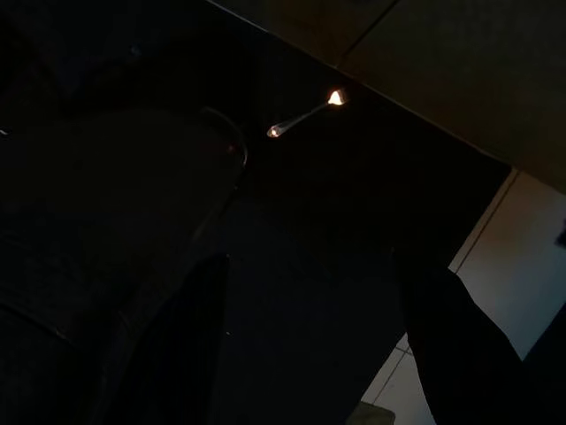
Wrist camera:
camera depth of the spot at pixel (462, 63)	28 centimetres
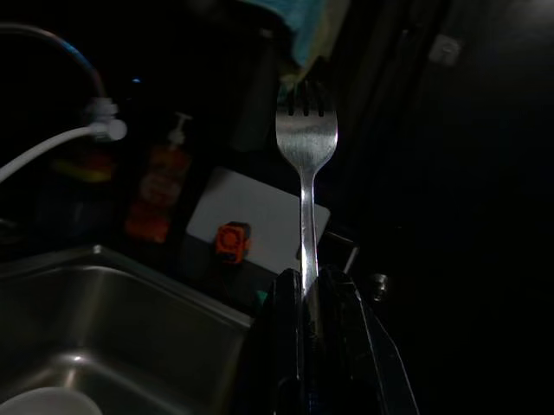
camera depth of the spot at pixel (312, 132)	14 centimetres
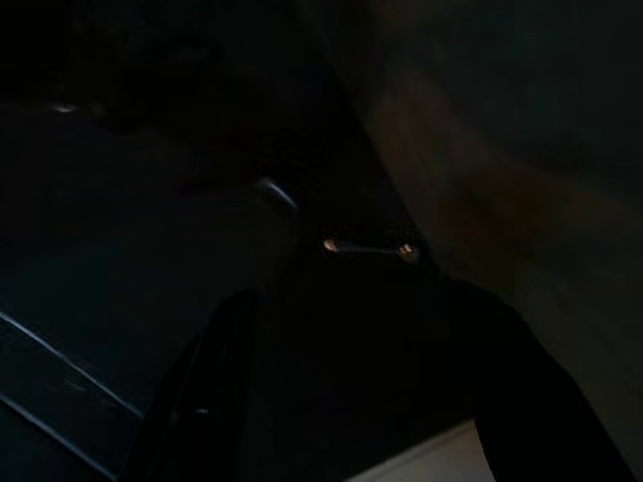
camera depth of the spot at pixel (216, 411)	8 centimetres
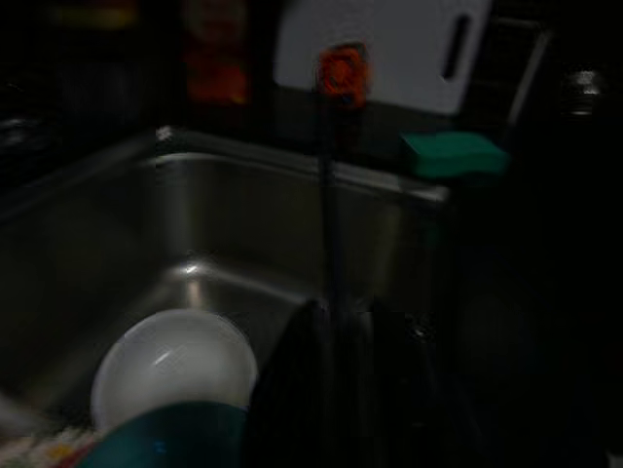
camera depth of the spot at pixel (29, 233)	36 centimetres
